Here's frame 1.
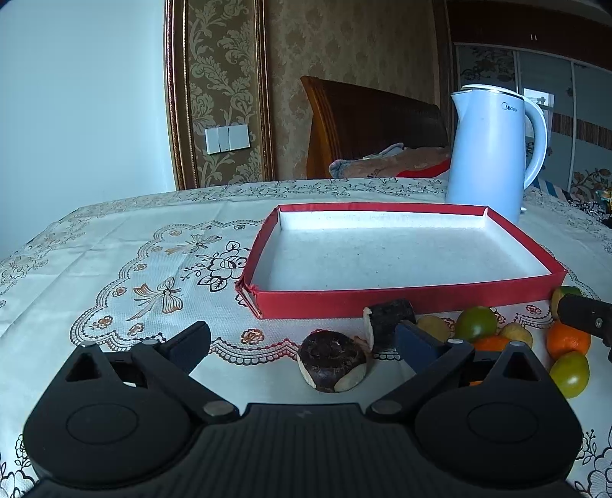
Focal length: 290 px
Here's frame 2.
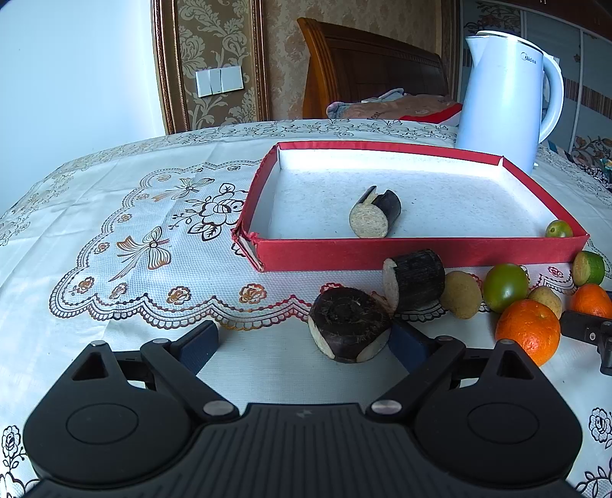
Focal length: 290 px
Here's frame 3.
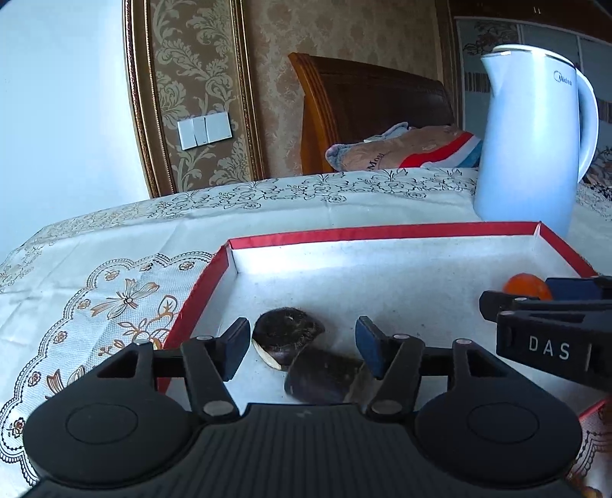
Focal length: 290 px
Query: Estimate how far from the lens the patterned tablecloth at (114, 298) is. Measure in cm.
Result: 24.1
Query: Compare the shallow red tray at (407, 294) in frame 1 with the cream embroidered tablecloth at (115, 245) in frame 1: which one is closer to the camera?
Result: shallow red tray
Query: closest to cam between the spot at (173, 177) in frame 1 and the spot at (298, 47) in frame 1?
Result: spot at (173, 177) in frame 1
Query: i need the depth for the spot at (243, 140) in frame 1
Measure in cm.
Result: 98.3
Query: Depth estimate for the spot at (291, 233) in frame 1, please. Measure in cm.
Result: 37.5
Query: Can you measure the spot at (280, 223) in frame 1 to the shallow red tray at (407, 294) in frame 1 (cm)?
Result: 21.6
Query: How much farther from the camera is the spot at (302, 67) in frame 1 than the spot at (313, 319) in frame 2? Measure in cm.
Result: 97.8
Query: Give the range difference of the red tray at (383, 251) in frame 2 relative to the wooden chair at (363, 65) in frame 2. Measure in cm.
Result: -100.8
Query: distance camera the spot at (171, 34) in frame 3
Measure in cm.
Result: 58.5
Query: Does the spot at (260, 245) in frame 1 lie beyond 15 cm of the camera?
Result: Yes
